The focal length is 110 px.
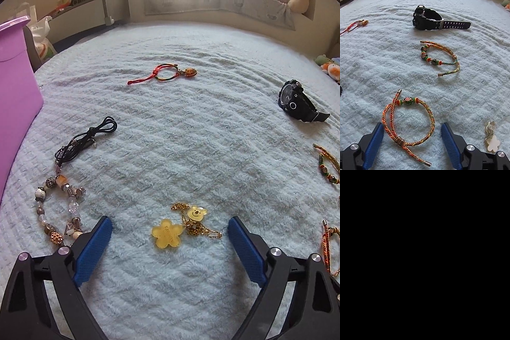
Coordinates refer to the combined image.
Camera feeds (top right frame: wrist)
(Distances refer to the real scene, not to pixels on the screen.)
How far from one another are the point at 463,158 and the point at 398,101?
89 mm

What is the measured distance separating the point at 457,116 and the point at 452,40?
144 millimetres

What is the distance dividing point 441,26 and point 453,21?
32mm

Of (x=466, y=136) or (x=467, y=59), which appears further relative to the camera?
(x=467, y=59)

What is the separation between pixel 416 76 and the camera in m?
0.14

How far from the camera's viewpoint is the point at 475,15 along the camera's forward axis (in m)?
0.31

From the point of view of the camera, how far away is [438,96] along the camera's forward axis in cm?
13.0

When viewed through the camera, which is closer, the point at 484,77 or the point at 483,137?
the point at 483,137

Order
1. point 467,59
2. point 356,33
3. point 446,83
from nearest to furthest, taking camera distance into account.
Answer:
point 446,83 → point 467,59 → point 356,33

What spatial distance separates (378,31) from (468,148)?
0.26 metres

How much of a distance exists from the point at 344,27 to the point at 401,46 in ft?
0.88

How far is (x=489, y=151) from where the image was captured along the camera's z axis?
0.09m

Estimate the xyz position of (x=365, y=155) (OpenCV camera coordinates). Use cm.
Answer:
(-4.2, 5.0, 6.0)

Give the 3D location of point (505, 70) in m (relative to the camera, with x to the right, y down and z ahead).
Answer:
(0.143, -0.031, 0.162)

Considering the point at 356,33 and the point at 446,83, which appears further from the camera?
the point at 356,33

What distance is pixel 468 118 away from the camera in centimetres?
11.6

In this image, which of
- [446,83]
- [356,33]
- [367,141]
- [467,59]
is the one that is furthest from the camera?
[356,33]

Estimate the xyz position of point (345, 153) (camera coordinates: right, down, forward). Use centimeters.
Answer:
(-5.6, 4.7, 5.3)

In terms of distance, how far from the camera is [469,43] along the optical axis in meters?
0.20

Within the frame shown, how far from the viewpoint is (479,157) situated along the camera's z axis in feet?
0.20

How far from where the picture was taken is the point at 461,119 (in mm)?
115

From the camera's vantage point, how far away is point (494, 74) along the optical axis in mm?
155

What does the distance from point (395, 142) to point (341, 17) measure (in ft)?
2.02
